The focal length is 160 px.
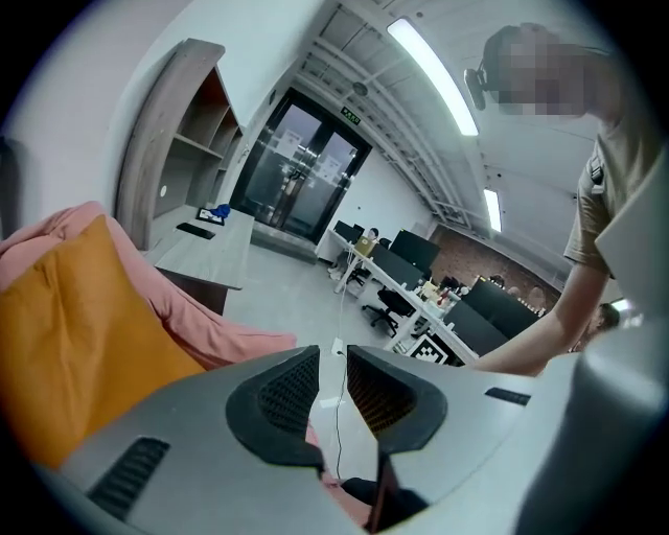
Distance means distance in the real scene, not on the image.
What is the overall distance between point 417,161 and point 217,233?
11.535 ft

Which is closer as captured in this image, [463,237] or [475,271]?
[475,271]

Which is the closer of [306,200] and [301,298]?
[301,298]

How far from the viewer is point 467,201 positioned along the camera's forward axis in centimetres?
265.2

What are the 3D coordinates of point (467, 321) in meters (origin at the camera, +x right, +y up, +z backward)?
(1.096, -0.419, -1.032)

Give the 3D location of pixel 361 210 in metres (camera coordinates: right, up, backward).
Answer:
(0.602, 1.292, -3.285)

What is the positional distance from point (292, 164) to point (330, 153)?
76.6 centimetres

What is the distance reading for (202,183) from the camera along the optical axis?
2.301 feet

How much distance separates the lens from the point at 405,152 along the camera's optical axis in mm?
2552

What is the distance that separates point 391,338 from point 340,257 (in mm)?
1807

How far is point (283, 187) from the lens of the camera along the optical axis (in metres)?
2.62

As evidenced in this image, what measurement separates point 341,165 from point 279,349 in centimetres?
327.9

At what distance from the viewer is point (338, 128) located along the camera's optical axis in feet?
7.77

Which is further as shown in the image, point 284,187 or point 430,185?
point 430,185

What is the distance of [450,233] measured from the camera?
386.0 cm

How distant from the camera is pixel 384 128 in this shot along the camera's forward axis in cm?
222.4

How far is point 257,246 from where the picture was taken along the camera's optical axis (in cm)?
253.0

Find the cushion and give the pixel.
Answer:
[73,356]
